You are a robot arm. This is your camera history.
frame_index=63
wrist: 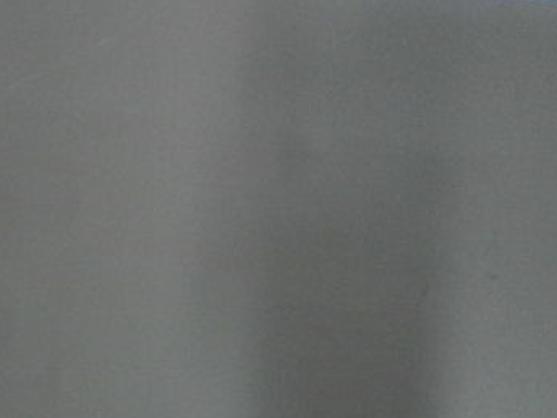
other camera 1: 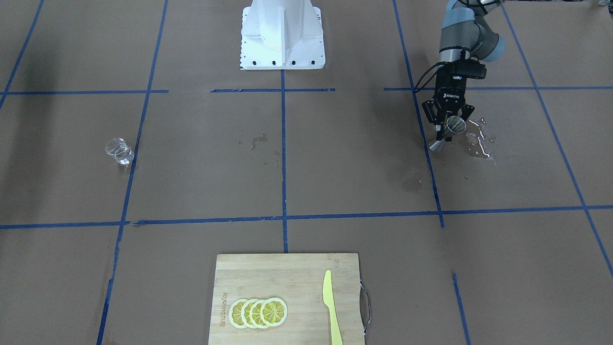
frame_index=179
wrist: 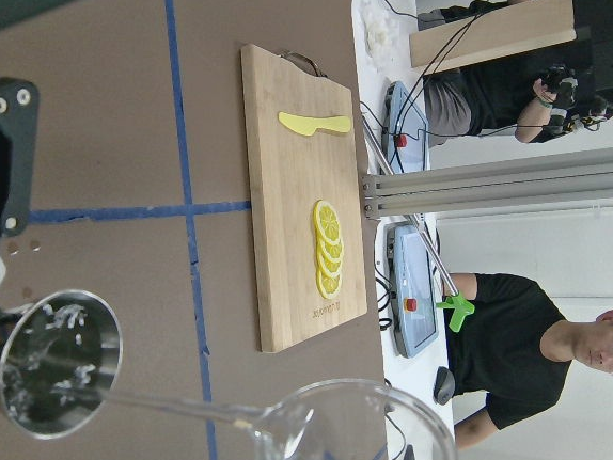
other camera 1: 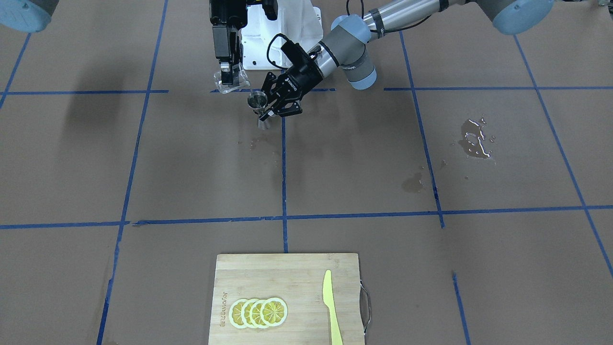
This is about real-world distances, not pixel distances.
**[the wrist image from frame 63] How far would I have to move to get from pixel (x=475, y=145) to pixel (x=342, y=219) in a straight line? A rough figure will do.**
7 centimeters.

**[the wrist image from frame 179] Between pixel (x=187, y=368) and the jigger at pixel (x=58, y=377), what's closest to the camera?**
The jigger at pixel (x=58, y=377).

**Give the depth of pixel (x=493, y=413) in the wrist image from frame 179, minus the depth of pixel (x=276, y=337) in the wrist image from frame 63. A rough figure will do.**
130 centimeters.

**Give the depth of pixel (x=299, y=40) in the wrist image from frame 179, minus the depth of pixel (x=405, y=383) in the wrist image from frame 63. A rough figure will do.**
27 centimeters.

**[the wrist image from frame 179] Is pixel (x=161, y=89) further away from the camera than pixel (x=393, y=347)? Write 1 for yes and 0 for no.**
0

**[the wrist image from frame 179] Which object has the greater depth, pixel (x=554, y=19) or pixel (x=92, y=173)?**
Pixel (x=554, y=19).

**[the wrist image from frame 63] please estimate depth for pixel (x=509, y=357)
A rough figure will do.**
36 centimeters.

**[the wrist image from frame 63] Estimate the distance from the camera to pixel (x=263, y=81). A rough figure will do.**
38 centimeters.

